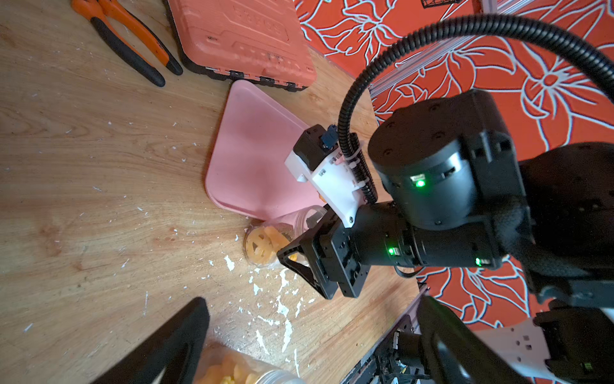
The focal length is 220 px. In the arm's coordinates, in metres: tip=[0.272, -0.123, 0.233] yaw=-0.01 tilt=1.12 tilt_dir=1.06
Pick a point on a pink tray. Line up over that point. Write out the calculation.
Pink tray: at (252, 187)
Spot straight below the gripper: (168, 299)
Gap right in the image ≈ 0.080 m
Gap up in the image ≈ 0.151 m
Image right, in the arm's axes = (cos(yaw), sin(yaw)) = (cos(-0.01), sin(-0.01)) = (1.000, -0.010)
Image up, in the arm's axes = (-sin(yaw), cos(yaw)) = (0.010, 1.000)
Move = gap right · image right + gap up · image up = 0.080 · (1.000, -0.010) + 0.151 · (0.010, 1.000) = (0.082, 0.150) m
Target = tip + move = (0.272, -0.123) + (0.082, 0.150) = (0.354, 0.027) m
Distance to move = √(0.082² + 0.150²) = 0.171 m
Already lined up (within 0.02 m)? 0.171 ≥ 0.02, so no
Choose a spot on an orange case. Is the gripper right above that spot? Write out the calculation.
Orange case: at (240, 39)
Spot straight below the gripper: (168, 299)
Gap right in the image ≈ -0.004 m
Gap up in the image ≈ 0.340 m
Image right, in the arm's axes = (cos(yaw), sin(yaw)) = (cos(-0.01), sin(-0.01)) = (1.000, -0.010)
Image up, in the arm's axes = (-sin(yaw), cos(yaw)) = (0.010, 1.000)
Move = gap right · image right + gap up · image up = -0.004 · (1.000, -0.010) + 0.340 · (0.010, 1.000) = (-0.001, 0.340) m
Target = tip + move = (0.272, -0.123) + (-0.001, 0.340) = (0.271, 0.217) m
Distance to move = √((-0.001)² + 0.340²) = 0.340 m
Lined up (within 0.02 m)? 0.340 ≥ 0.02, so no
